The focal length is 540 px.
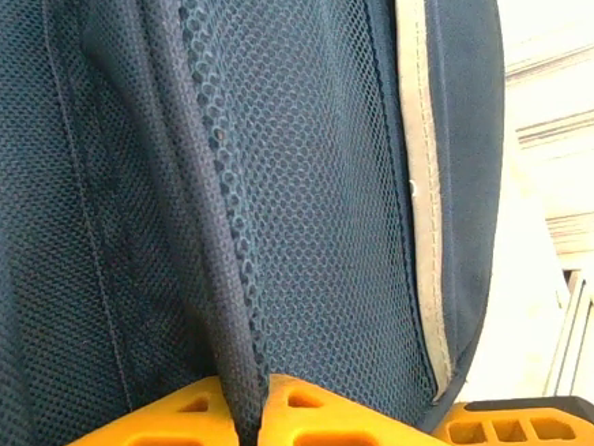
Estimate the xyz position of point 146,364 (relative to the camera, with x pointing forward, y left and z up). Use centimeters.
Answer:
(9.8, 2.8, -2.7)

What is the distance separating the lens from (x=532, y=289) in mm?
507

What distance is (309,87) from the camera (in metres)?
0.10

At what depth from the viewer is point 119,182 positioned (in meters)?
0.10

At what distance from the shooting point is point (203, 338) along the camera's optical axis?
86mm

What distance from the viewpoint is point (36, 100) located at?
0.322 feet

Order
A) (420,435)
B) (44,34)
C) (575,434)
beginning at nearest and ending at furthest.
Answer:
(420,435) < (44,34) < (575,434)

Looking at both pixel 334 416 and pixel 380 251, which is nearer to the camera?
pixel 334 416

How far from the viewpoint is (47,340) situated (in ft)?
0.31

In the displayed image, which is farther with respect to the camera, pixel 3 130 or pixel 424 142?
pixel 424 142

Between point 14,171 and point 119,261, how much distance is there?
0.03 meters

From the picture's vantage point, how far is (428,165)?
0.13m

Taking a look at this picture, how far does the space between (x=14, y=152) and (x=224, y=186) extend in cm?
4.8

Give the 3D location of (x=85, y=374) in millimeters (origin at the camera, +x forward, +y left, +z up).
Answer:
(97, 40, -28)

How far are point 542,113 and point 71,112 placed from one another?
1.984ft

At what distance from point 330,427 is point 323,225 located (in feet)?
0.14

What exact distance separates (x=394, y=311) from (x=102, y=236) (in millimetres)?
69

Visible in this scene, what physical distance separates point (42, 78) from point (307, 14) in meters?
0.05

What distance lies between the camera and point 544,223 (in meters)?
0.57

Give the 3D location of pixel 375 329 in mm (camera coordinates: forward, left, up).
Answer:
(121, -17, -23)

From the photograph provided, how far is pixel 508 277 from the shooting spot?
1.524 ft

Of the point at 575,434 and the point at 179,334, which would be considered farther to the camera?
the point at 575,434

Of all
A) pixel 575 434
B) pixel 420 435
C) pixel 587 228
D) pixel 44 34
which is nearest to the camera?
pixel 420 435
